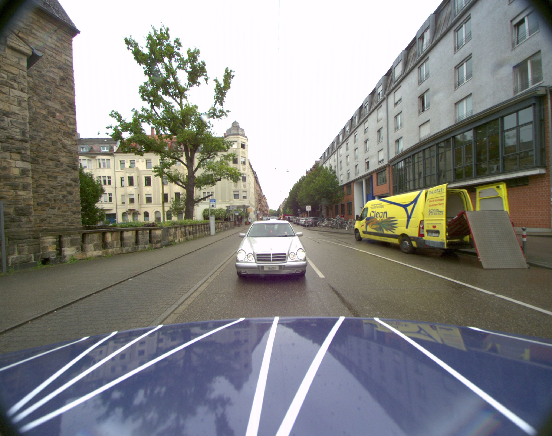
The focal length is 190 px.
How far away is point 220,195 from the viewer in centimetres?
4058

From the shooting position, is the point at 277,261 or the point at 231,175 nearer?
the point at 277,261

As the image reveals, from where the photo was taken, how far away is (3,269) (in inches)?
213

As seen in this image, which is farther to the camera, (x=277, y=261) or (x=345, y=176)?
(x=345, y=176)

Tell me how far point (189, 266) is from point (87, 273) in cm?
280

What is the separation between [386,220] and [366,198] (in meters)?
23.6

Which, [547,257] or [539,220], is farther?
[539,220]

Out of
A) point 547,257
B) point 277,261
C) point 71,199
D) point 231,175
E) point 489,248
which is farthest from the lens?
point 231,175

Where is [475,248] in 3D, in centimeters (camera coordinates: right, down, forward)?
(548, 79, 537)

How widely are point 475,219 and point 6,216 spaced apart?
13.6 meters

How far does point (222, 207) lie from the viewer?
40.7 meters

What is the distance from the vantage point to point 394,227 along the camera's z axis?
8334 mm

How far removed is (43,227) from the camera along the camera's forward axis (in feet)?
27.4

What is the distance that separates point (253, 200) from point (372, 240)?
48.8 metres

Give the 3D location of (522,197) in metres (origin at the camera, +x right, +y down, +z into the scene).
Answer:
(13.95, -1.31, 11.00)

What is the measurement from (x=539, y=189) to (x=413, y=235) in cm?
960

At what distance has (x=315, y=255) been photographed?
8.26 m

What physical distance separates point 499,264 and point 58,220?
16.4 m

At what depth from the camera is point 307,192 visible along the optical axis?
42423 millimetres

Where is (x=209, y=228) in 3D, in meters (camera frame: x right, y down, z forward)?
(-6.10, 0.73, 17.35)

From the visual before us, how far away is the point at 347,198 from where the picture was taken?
36.7 meters

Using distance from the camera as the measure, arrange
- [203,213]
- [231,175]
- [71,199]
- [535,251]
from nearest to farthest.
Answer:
[535,251], [71,199], [231,175], [203,213]

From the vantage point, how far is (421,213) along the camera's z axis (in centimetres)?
690
